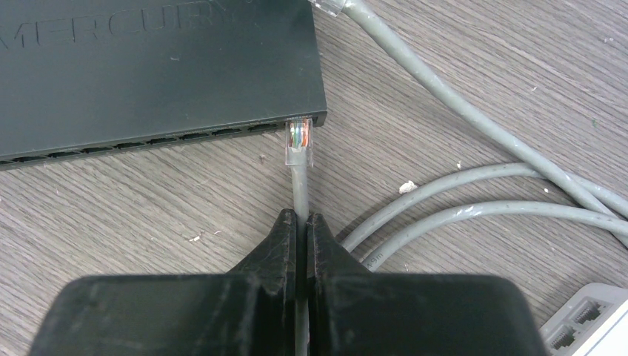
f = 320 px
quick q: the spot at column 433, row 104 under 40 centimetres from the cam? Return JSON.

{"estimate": true}

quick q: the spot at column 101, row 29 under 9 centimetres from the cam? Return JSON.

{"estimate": false}

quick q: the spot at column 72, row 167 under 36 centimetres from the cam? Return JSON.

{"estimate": true}

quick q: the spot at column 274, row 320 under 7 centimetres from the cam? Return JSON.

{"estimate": true}

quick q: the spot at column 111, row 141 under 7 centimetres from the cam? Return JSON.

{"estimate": false}

